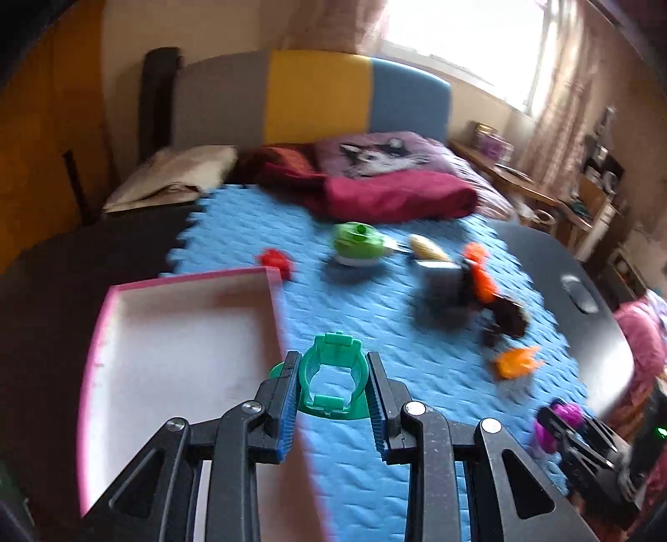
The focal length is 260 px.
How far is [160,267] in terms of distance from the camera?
0.289m

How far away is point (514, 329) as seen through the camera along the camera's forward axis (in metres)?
0.233

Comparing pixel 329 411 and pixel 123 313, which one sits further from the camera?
pixel 123 313

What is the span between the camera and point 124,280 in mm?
273

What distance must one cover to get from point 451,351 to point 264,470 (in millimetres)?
211

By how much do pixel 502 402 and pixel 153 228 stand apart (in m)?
0.556

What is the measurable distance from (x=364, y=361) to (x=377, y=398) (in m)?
0.021

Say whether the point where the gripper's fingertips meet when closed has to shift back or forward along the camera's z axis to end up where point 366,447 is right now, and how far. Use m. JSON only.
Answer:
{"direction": "forward", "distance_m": 0.044}

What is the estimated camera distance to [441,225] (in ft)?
1.375

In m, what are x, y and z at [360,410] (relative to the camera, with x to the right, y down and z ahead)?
(0.013, 0.051, 0.101)

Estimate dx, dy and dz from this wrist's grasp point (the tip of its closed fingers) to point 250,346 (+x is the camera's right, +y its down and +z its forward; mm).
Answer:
(-73, 15, 90)

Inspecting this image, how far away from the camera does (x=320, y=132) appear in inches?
31.98

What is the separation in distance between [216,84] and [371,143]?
2.013 ft

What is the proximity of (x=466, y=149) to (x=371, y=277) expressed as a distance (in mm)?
1247

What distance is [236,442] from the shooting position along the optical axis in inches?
2.32

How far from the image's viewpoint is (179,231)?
34.3cm

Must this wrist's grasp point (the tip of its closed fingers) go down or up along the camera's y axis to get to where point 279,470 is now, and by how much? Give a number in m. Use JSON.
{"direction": "down", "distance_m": 0.098}

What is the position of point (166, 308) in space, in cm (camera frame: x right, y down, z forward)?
(-17.3, 1.8, 22.9)

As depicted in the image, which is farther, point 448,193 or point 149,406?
point 448,193

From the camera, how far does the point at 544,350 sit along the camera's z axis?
0.843 ft

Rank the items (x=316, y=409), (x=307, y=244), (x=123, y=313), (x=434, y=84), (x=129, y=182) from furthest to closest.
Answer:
(x=434, y=84)
(x=129, y=182)
(x=307, y=244)
(x=123, y=313)
(x=316, y=409)

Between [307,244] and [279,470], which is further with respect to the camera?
[307,244]

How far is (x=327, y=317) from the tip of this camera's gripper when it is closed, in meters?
0.126

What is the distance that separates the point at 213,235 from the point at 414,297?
277mm

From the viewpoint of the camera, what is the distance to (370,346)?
23.9 cm

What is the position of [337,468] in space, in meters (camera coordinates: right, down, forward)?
(0.005, 0.135, 0.161)

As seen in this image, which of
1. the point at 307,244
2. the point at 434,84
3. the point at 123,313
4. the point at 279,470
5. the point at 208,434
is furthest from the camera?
the point at 434,84
